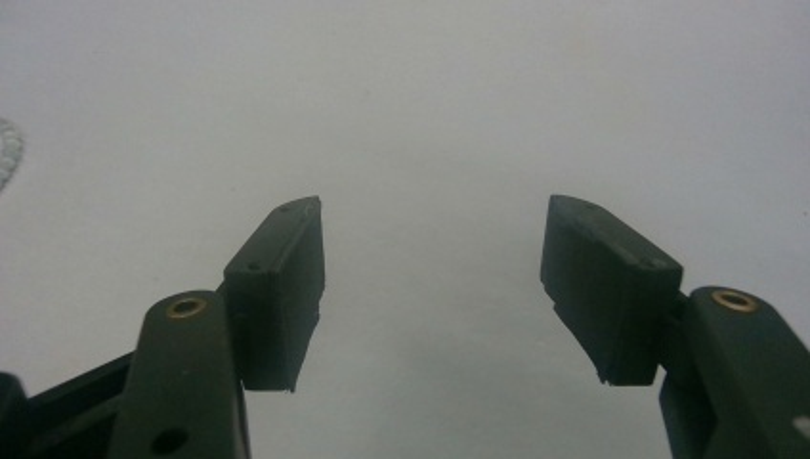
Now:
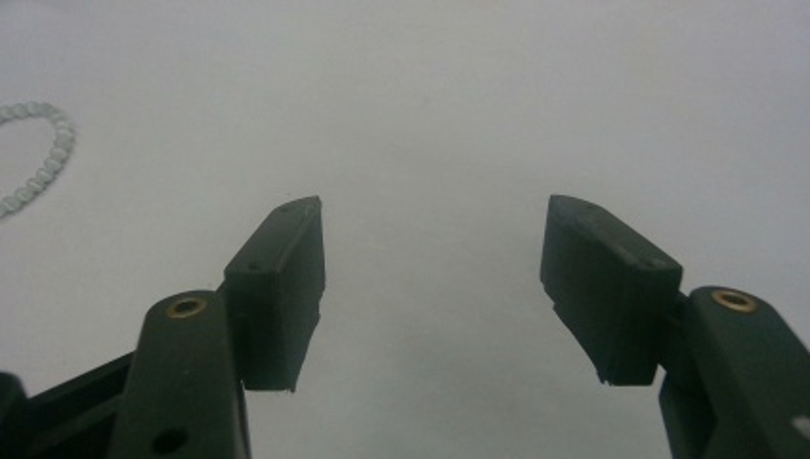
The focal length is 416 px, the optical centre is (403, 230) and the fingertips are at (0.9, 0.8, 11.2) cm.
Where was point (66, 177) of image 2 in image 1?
[15, 184]
